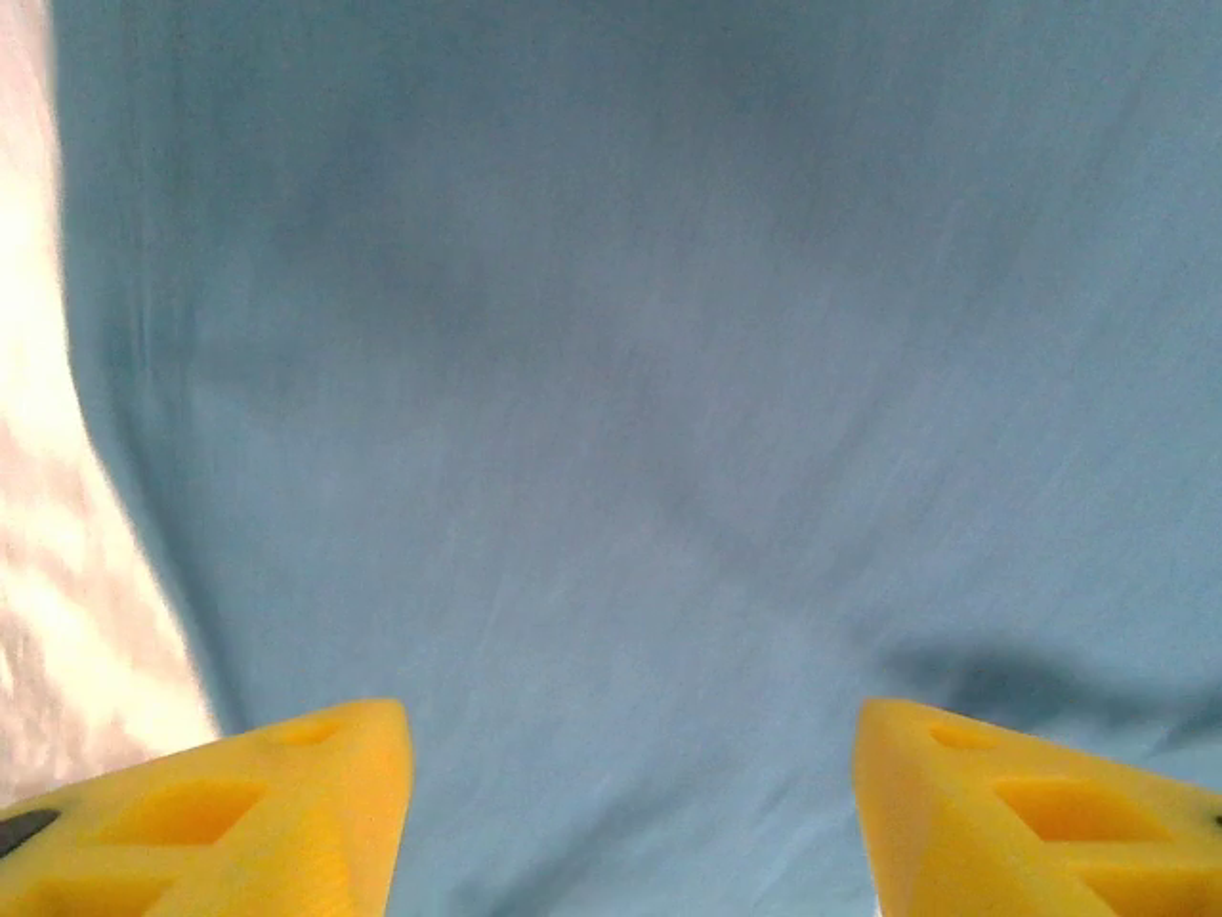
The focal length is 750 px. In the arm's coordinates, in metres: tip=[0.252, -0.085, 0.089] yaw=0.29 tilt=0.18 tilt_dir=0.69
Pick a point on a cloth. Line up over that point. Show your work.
Cloth: pixel (631, 386)
Going straight down, the gripper lands at: (571, 491)
Gap right in the image ~ 0.013 m
Gap up in the image ~ 0.023 m
Image right, in the arm's axes = (cos(yaw), sin(yaw)) = (cos(0.29), sin(0.29)) = (0.958, 0.286)
Image up, in the arm's axes = (-sin(yaw), cos(yaw)) = (-0.286, 0.958)
Move = gap right * image right + gap up * image up = 0.013 * (0.958, 0.286) + 0.023 * (-0.286, 0.958) = (0.006, 0.026) m
Goal = tip + move = (0.252, -0.085) + (0.006, 0.026) = (0.258, -0.059) m
Length of the move = sqrt(0.006**2 + 0.026**2) = 0.027 m
Lined up already (within 0.02 m)? 0.027 >= 0.02, so no
